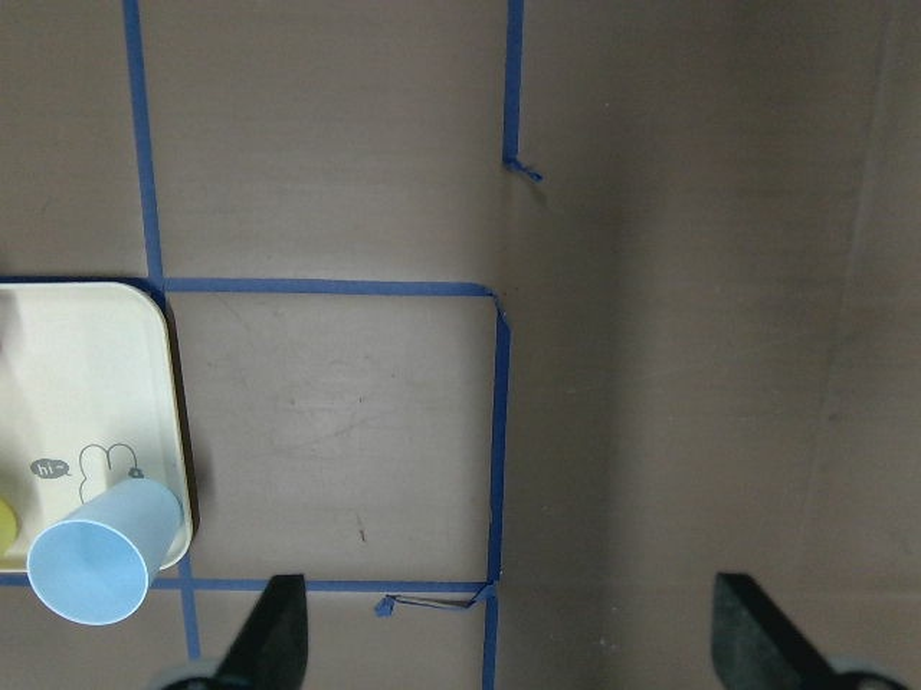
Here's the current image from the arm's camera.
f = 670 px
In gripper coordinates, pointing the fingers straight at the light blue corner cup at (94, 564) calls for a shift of 277 millimeters to the left and 131 millimeters down.
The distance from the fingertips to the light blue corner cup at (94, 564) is 426 millimeters.
